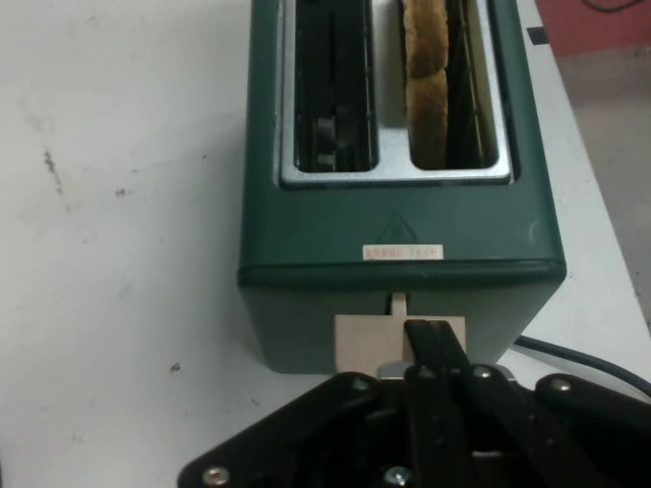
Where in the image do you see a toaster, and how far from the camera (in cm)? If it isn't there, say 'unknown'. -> <397, 255>, 23.3 centimeters
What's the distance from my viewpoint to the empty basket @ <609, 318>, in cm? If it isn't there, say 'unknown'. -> unknown
